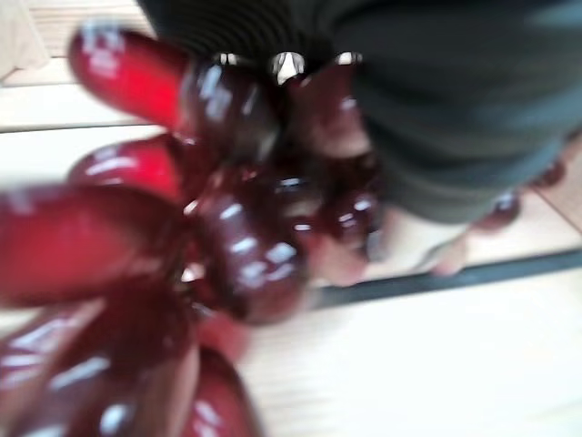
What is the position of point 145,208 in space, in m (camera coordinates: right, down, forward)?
(-0.033, -0.006, 0.062)

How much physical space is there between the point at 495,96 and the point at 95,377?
7.7 cm

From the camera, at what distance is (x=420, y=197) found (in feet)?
0.208

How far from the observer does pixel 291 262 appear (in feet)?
0.202

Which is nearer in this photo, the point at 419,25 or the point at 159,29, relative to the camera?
the point at 419,25

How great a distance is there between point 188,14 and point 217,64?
1.2 centimetres

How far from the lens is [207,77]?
73 millimetres

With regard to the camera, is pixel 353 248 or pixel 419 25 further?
pixel 353 248

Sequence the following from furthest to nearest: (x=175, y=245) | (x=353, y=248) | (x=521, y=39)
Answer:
(x=353, y=248) → (x=175, y=245) → (x=521, y=39)

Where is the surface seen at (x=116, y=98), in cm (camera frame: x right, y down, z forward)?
(-4.4, -3.3, 6.9)

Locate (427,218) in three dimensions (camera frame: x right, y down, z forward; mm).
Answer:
(32, -4, 69)

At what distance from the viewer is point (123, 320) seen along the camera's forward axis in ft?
0.177

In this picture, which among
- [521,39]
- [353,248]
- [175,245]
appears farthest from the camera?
[353,248]

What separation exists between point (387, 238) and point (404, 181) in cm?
2.4

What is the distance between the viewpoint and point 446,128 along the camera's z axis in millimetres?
48

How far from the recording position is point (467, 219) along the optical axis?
2.66 inches

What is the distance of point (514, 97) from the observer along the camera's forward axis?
4.1 centimetres

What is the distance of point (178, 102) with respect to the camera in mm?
75

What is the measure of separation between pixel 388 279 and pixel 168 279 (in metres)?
0.105

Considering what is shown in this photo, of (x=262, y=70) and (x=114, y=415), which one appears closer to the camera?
(x=114, y=415)

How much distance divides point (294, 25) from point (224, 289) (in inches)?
2.30

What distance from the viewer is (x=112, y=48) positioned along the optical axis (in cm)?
6.3
